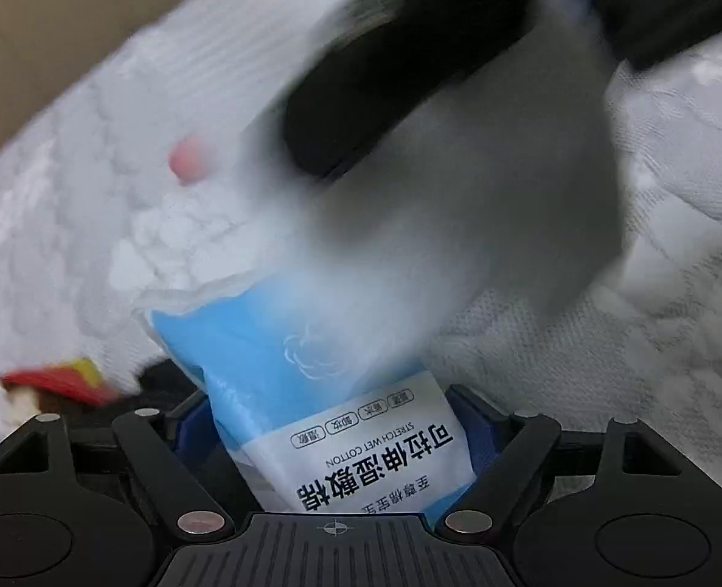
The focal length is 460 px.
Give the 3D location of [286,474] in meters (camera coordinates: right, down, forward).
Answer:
(-0.018, 0.045, 0.106)

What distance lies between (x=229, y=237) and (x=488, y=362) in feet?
0.512

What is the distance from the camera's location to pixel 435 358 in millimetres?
180

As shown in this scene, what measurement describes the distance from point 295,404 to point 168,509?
5.3 centimetres

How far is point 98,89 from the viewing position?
475 mm

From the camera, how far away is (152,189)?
0.989ft

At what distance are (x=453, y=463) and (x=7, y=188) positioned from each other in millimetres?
574

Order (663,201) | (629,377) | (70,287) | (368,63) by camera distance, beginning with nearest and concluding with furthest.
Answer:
(368,63) < (629,377) < (663,201) < (70,287)

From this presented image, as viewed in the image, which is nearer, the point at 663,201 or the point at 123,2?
the point at 663,201

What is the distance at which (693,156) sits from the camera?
188 millimetres

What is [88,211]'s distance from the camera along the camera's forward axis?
31.9 cm

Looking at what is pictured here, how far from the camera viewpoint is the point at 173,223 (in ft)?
0.890

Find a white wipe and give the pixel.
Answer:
(273, 31)

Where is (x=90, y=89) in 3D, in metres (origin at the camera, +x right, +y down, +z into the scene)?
(-0.359, -0.272, 0.485)

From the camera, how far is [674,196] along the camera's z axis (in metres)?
0.181

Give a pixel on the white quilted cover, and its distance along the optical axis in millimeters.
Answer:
(697, 243), 166 millimeters

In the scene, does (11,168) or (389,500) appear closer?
(389,500)

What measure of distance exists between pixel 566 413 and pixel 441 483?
67 mm

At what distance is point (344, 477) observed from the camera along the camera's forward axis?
0.352 ft
